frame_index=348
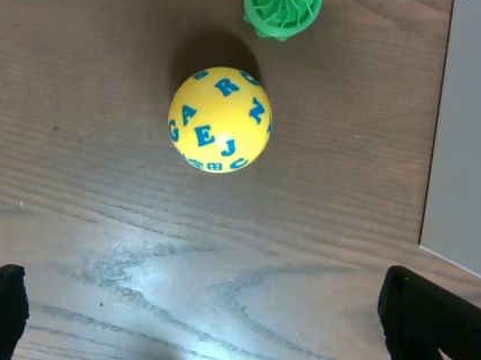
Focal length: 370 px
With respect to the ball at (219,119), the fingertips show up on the left side of the frame.
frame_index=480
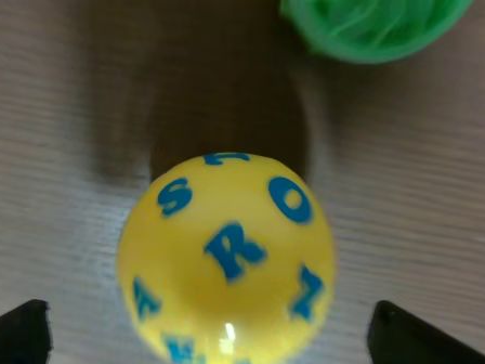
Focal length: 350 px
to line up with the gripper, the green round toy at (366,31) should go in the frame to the left.
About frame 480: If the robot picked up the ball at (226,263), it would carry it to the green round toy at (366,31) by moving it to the right in the frame.
